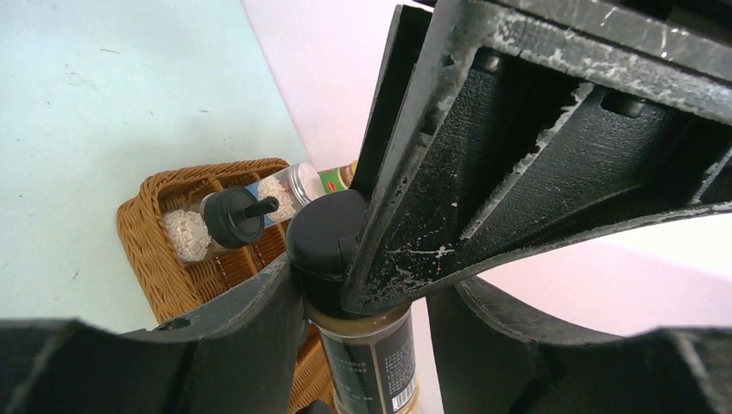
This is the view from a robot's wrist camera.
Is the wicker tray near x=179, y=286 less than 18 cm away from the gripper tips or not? No
